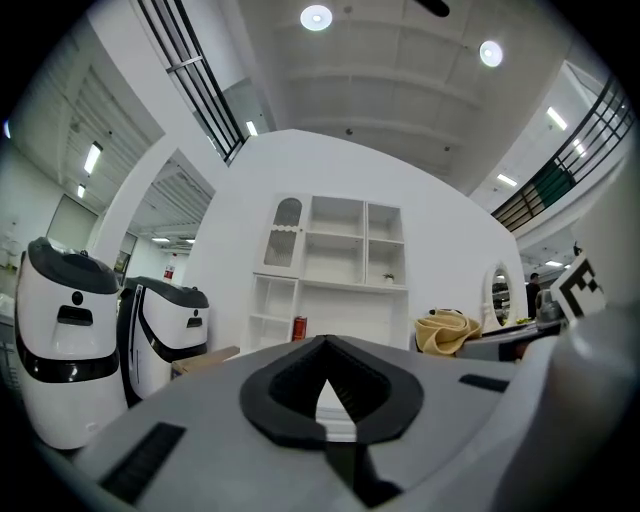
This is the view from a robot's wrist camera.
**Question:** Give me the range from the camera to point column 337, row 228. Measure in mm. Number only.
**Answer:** 1243

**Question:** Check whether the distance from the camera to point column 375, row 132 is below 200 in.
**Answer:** Yes

